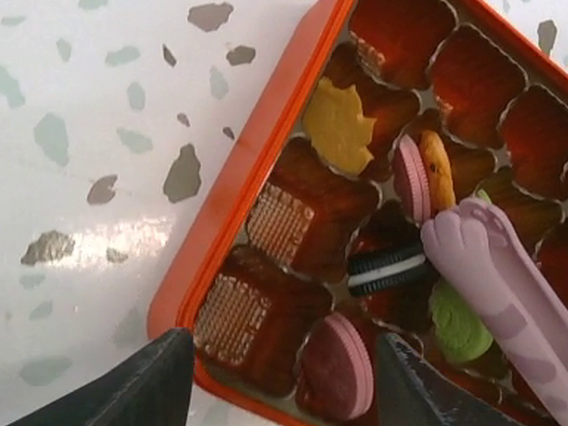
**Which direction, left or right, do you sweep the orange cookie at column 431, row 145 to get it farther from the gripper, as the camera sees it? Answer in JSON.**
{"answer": "right"}

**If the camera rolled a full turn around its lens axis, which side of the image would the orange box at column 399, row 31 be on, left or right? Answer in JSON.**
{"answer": "right"}

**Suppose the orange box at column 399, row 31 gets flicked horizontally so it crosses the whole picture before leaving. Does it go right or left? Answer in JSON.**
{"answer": "left"}

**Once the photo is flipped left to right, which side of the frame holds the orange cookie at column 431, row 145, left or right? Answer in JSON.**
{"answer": "left"}

